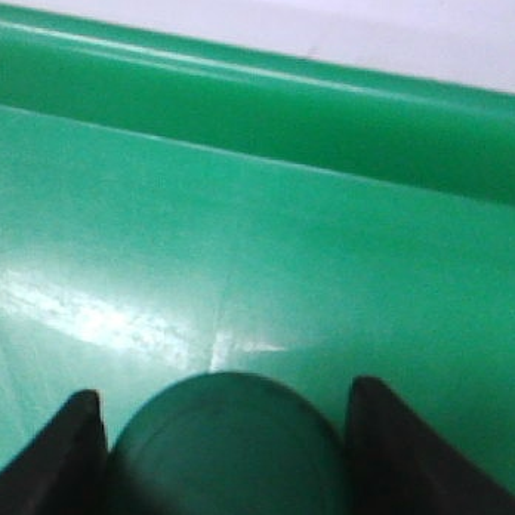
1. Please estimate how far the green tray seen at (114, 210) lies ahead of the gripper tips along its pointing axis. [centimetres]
~8.2 centimetres
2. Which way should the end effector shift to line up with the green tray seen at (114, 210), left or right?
left
